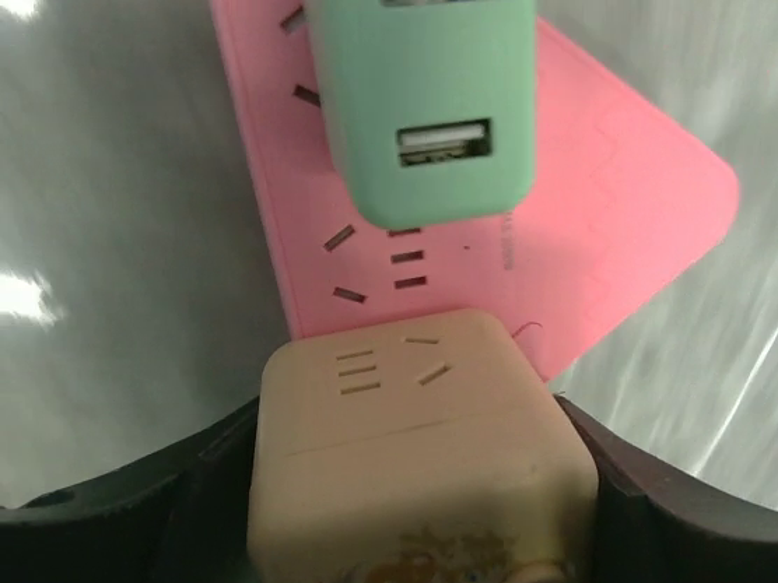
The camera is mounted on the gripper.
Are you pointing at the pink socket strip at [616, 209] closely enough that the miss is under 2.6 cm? nope
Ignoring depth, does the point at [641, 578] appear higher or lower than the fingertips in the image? lower
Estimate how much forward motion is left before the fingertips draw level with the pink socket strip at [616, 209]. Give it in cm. 2.4 cm
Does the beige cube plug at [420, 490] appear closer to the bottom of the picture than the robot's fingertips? yep
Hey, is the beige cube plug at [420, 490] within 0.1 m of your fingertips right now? yep
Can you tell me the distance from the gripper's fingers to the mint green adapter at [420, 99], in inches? 3.4 in
